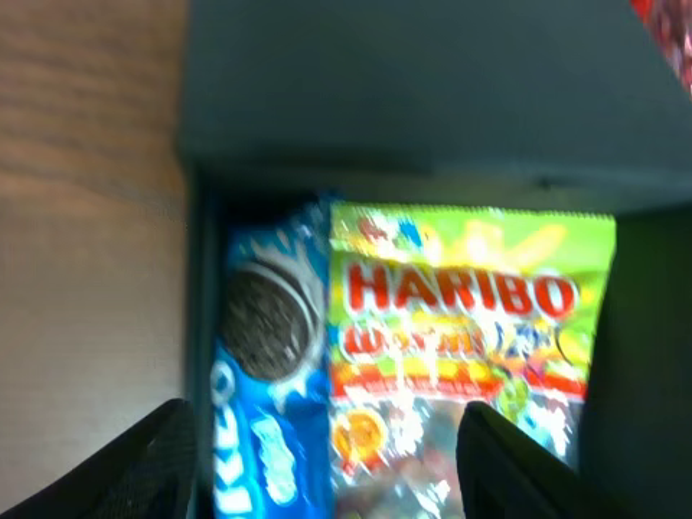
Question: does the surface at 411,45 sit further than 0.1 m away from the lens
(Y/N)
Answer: Y

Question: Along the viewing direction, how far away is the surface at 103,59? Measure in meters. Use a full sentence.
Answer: The camera depth at the surface at 103,59 is 0.199 m.

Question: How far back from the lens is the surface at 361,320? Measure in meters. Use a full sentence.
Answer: The estimated depth of the surface at 361,320 from the camera is 0.205 m.

